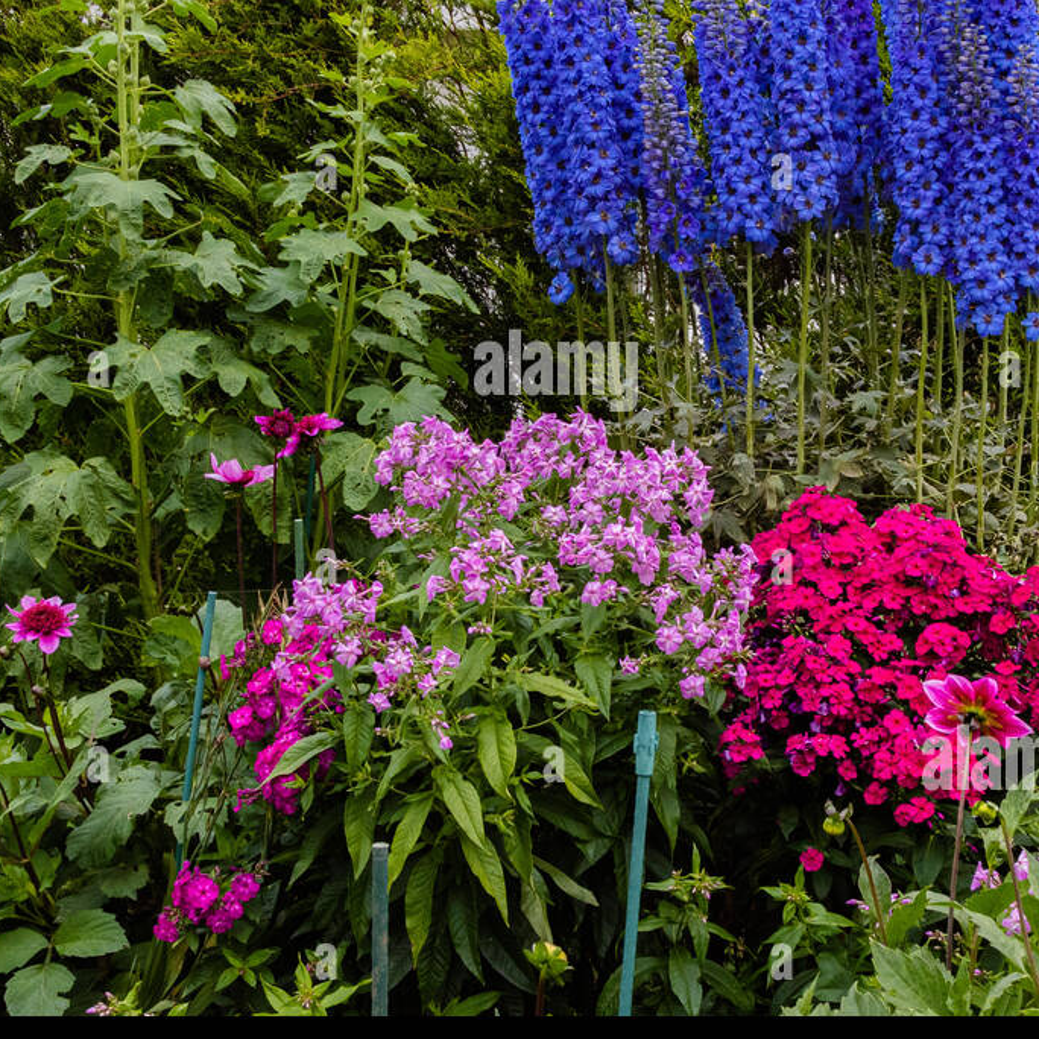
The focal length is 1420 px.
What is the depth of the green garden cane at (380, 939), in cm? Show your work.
Edges: (379, 842), (378, 1016)
True size ≈ 21.6 cm
Size in the image = √((379 − 378)² + (1016 − 842)²) = 174 px
Distance = focal length × true size / size in the image = 1420 × 21.6 / 174 = 176.3 cm
